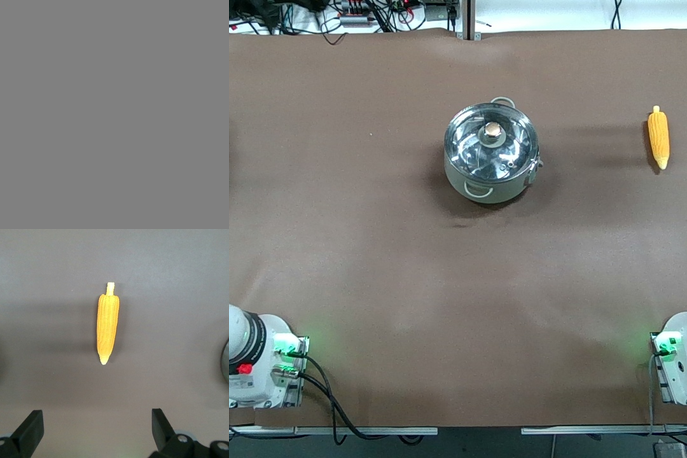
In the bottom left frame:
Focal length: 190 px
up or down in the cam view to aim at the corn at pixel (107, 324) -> up
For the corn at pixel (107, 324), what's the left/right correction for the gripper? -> 0.8 cm right
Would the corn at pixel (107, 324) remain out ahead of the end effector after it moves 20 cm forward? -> yes
